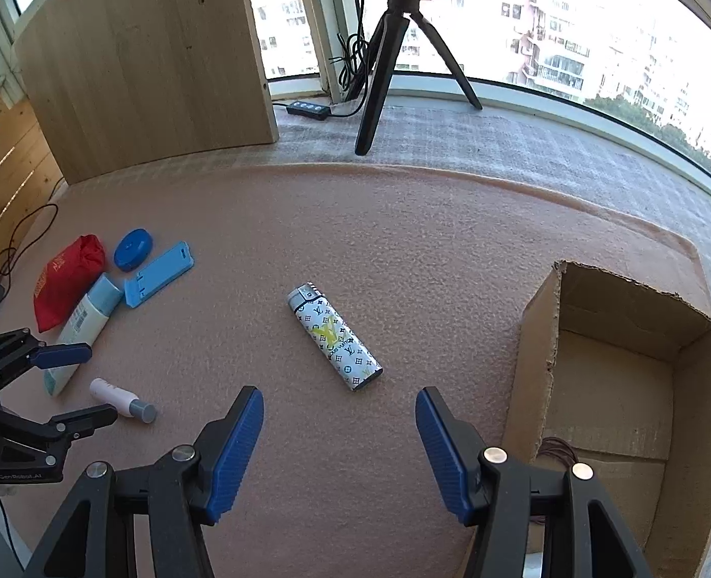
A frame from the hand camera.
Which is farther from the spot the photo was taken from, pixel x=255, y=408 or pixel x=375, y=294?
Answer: Pixel x=375, y=294 is further away.
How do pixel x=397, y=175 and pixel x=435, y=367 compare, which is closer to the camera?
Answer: Pixel x=435, y=367 is closer to the camera.
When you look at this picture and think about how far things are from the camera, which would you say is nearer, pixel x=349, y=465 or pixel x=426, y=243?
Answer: Going with pixel x=349, y=465.
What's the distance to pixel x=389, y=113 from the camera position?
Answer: Looks like 35.4 cm.
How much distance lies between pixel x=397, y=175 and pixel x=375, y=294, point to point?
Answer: Best guess: 13.1 cm.
